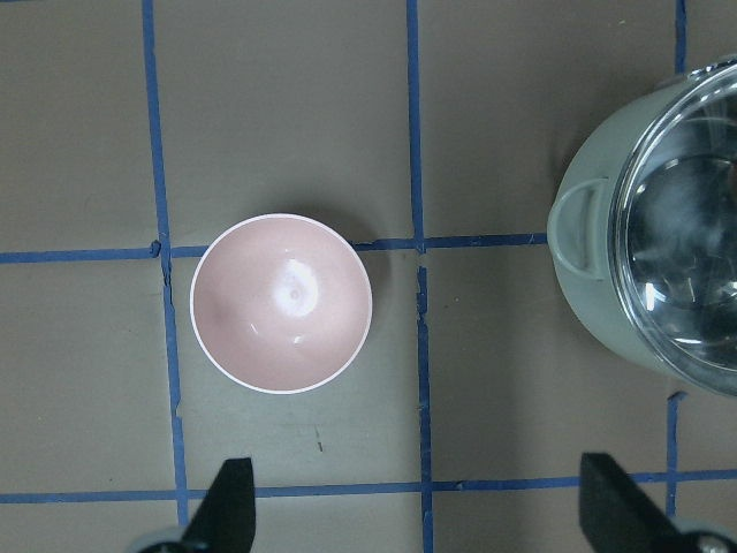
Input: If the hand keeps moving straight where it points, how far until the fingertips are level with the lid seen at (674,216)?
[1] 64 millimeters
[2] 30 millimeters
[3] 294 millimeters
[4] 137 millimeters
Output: 3
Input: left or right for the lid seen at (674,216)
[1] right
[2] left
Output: 1
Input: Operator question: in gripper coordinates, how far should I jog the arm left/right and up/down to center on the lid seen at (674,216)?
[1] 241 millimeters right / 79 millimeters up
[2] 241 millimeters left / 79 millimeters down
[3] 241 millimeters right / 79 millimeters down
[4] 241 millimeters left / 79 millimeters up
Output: 1
